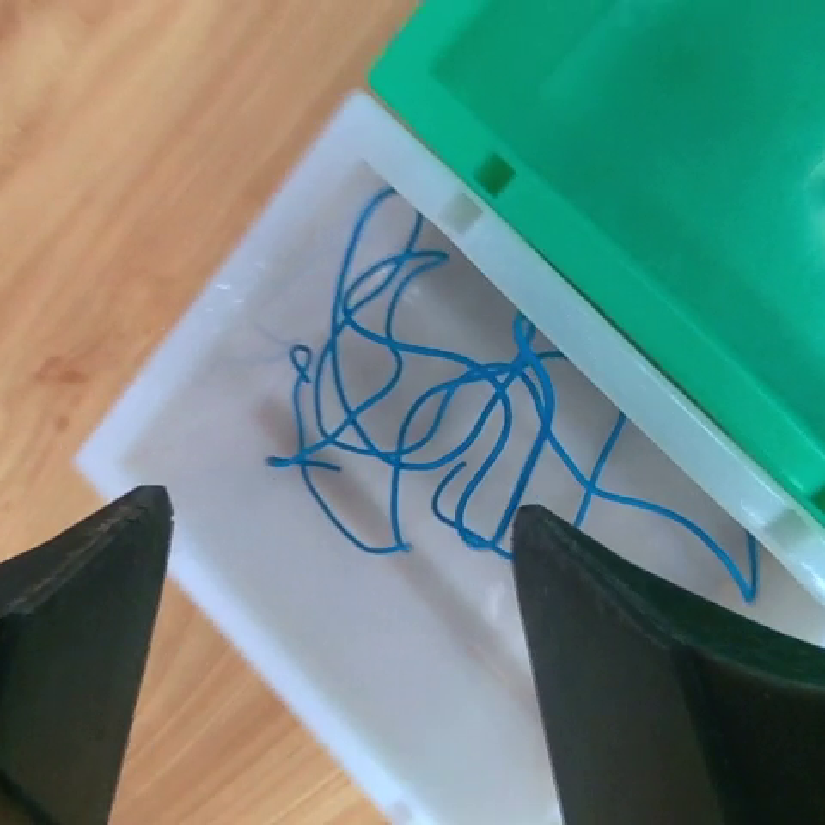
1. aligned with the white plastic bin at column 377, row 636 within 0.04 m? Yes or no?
no
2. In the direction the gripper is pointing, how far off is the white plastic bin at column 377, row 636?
Approx. 0.010 m.
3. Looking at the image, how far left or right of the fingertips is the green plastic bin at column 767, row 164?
Roughly 0.113 m to the right.
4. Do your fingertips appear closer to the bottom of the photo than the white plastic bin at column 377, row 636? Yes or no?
No.
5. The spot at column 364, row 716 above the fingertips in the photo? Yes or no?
No.
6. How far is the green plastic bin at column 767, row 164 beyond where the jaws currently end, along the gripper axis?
Roughly 0.100 m ahead of the tips.
